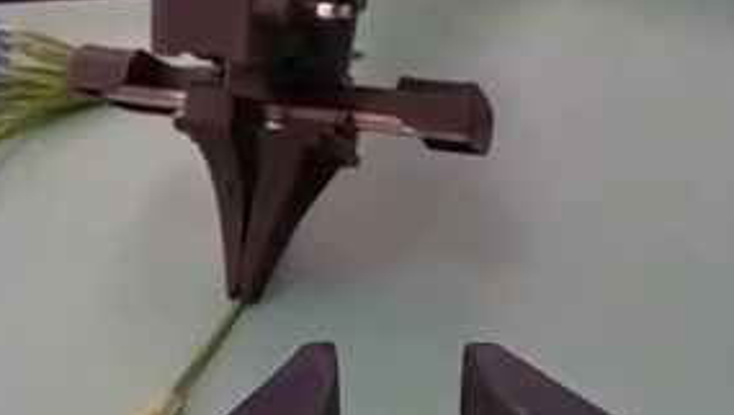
Input: Pick the farther one: the spot at column 392, row 210 or the spot at column 256, row 99. Answer in a sentence.
Output: The spot at column 392, row 210 is further.
Input: Of the two, the spot at column 112, row 313 and the spot at column 325, row 405, which one is farther back? Answer in a sentence.
Output: My answer is the spot at column 112, row 313.
Input: If I'm looking through this camera, how far away is the table near column 45, row 336? Tell me briefly.
Output: Maybe 0.343 meters.
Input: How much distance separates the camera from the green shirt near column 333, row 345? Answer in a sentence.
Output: I can't see the green shirt here.
